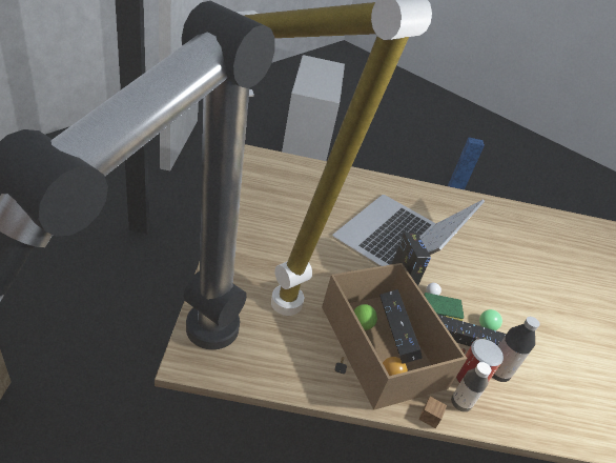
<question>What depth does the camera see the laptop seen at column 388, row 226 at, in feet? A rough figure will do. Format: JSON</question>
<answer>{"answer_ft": 5}</answer>
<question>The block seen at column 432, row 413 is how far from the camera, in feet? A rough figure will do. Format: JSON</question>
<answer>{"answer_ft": 4}</answer>
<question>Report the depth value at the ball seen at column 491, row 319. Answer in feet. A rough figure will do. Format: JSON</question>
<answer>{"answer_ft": 4}</answer>
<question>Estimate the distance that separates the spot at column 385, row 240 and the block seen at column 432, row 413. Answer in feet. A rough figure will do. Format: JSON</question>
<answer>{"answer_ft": 2}</answer>
